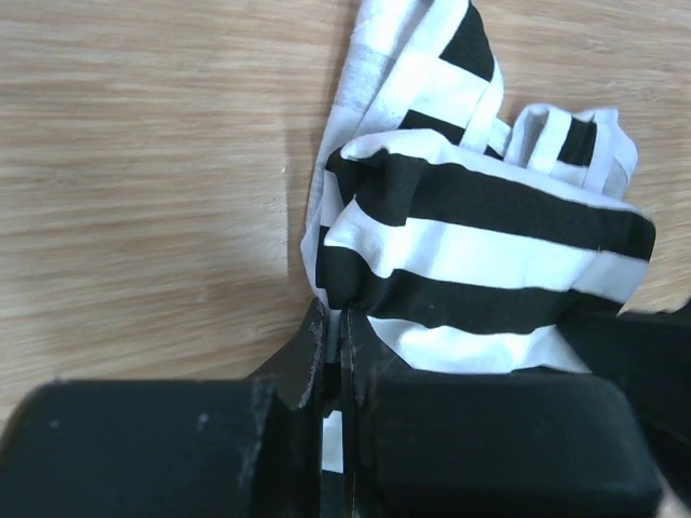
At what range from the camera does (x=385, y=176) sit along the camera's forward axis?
0.129 meters

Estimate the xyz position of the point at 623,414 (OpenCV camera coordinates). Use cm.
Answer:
(2.2, 1.2, 3.3)

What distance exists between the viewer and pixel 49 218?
11.2 centimetres

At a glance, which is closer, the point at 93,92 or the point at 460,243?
the point at 93,92

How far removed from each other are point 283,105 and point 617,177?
0.152 m

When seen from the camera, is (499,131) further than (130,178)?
Yes

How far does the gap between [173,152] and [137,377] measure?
0.069 meters

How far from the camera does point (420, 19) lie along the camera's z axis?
13.7 centimetres

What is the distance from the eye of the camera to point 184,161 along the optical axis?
124 millimetres

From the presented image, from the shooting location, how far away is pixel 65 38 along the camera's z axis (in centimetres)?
10.7

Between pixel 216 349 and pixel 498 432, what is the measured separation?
0.122 metres

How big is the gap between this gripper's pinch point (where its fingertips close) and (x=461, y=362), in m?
0.052

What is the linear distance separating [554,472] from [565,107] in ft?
0.650

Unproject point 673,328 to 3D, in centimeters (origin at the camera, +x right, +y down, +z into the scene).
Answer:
(11.6, 2.4, 14.9)

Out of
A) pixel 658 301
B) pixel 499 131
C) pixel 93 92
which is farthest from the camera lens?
pixel 658 301

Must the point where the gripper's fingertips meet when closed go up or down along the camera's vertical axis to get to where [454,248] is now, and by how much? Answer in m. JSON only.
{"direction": "up", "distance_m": 0.022}

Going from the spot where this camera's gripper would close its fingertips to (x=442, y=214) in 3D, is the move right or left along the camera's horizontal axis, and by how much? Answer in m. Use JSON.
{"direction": "right", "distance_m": 0.035}

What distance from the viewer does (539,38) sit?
0.175 metres

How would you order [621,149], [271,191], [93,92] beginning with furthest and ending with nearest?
[621,149] → [271,191] → [93,92]

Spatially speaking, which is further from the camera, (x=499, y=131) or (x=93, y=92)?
(x=499, y=131)

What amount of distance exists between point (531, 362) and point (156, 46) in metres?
0.177

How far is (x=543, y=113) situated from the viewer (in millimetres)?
172

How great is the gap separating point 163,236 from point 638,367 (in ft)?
0.566

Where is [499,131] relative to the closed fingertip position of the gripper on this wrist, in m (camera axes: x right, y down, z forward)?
(0.063, -0.069, 0.016)

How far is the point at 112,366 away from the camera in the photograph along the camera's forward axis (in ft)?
0.414

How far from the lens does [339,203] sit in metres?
0.139

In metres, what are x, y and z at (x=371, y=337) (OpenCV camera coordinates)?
(0.007, 0.020, 0.110)
